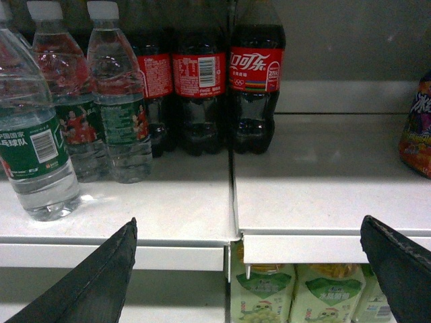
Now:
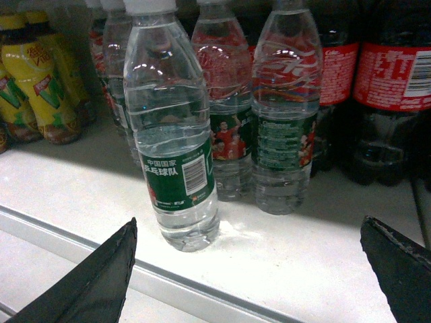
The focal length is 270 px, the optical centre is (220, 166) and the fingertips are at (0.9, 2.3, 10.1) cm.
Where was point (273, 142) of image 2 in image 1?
[112, 122]
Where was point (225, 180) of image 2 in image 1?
[82, 162]
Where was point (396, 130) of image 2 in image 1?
[206, 111]
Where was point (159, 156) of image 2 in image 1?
[7, 129]
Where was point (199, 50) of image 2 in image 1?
[40, 58]
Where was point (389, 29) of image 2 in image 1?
[182, 44]
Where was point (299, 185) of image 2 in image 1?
[142, 156]
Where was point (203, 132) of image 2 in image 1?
[47, 111]
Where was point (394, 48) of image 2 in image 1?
[185, 56]
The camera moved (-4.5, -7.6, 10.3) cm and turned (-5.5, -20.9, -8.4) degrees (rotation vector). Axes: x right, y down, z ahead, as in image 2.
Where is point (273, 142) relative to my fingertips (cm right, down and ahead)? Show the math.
Same point in image 1: (112, 122)
Lens distortion: small
With the camera's turn undone = (112, 122) rotated by (5.5, 20.9, 8.4) degrees = (223, 91)
Shift in y = 91 - 142 = -51 px
Pixels from centre = 91 - 166 = -75 px
Depth = (focal length * move down - pixels from centre * move ahead) / shift = (270 * (-7.6) - (-75) * 10.3) / (-51) = (-2052 - (-772.5)) / (-51) = -1279.5 / (-51) = 25.1 cm
Right of the camera = (x - centre x) * depth / focal length = (273 - 220) * 25.1 / 270 = 4.9 cm
Down from the camera = (y - centre y) * depth / focal length = (142 - 166) * 25.1 / 270 = -2.2 cm
Offset = (right, down, depth) - fingertips = (4.9, -2.2, 25.1) - (0.9, 2.3, 10.1) = (4.0, -4.5, 15.0) cm
Would closing now pinch that exact spot? no
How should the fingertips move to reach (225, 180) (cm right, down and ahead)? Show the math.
Same point in image 1: (82, 162)
Lens distortion: small
With the camera's turn undone = (82, 162) rotated by (5.5, 20.9, 8.4) degrees = (194, 126)
Shift in y = 126 - 180 = -54 px
Pixels from centre = 126 - 166 = -40 px
Depth = (focal length * move down - pixels from centre * move ahead) / shift = (270 * (-7.6) - (-40) * 10.3) / (-54) = (-2052 - (-412)) / (-54) = -1640 / (-54) = 30.4 cm
Right of the camera = (x - centre x) * depth / focal length = (225 - 220) * 30.4 / 270 = 0.6 cm
Down from the camera = (y - centre y) * depth / focal length = (180 - 166) * 30.4 / 270 = 1.6 cm
Offset = (right, down, depth) - fingertips = (0.6, 1.6, 30.4) - (0.9, 2.3, 10.1) = (-0.3, -0.7, 20.3) cm
Would closing now pinch that exact spot? no
